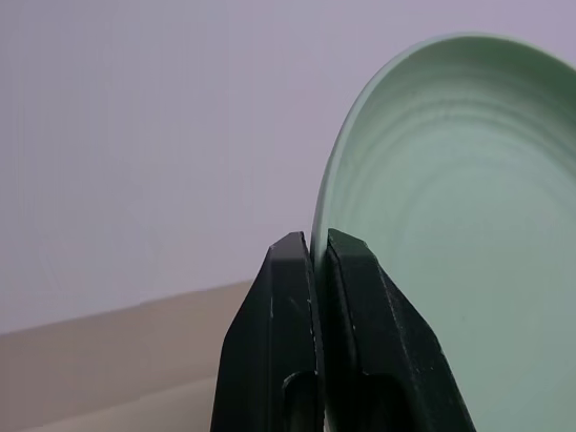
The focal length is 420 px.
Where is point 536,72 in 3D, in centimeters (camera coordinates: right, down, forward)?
(9.5, -5.5, 15.9)

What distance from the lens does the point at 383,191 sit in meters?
0.128

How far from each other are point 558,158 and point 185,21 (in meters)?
0.367

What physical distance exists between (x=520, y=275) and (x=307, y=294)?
0.109 meters

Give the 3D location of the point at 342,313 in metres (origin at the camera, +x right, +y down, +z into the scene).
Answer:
(0.009, 0.016, 0.071)

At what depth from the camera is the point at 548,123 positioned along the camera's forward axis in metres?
0.170

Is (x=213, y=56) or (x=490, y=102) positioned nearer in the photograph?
(x=490, y=102)

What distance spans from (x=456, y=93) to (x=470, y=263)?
61 mm

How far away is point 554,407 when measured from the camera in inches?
5.35

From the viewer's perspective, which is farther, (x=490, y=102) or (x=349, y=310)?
(x=490, y=102)

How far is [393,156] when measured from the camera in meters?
0.133

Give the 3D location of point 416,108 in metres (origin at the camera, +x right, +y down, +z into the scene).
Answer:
(0.043, -0.036, 0.139)

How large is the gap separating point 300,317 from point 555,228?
141 mm

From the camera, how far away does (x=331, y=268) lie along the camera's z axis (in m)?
0.080

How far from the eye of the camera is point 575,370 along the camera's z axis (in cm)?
14.5

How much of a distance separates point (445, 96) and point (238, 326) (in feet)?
0.388

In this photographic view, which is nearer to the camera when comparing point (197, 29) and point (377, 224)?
point (377, 224)

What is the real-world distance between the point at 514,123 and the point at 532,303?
69 mm

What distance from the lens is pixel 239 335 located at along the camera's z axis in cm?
6.5

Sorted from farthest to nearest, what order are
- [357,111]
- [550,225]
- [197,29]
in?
[197,29] → [550,225] → [357,111]

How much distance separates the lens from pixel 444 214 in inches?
5.45

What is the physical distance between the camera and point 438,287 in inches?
5.13

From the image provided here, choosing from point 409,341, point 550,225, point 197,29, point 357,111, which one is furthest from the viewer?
point 197,29
